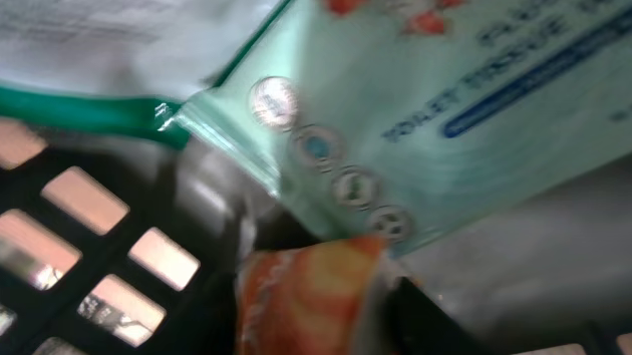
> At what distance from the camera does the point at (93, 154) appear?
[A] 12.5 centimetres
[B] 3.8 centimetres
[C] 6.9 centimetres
[A] 12.5 centimetres
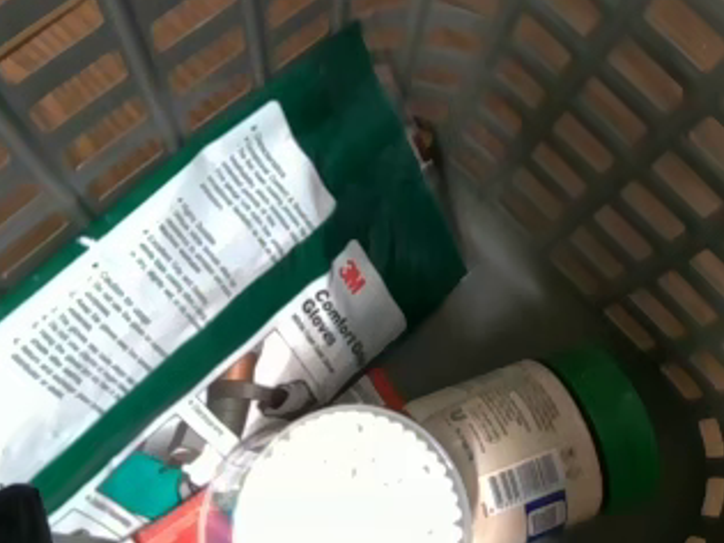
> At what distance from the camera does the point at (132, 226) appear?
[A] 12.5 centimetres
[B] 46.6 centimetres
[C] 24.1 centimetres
[C] 24.1 centimetres
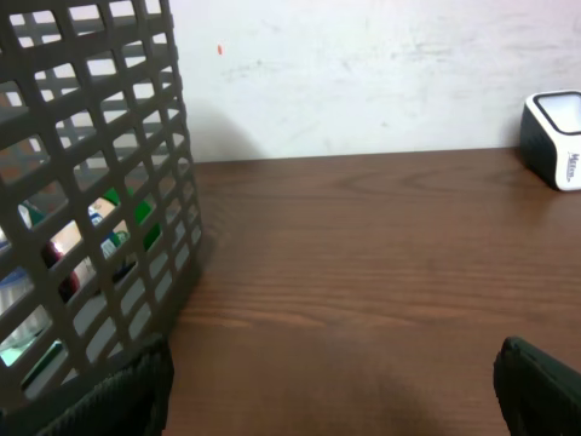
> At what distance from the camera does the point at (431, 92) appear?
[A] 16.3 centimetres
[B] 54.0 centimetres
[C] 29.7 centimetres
[B] 54.0 centimetres
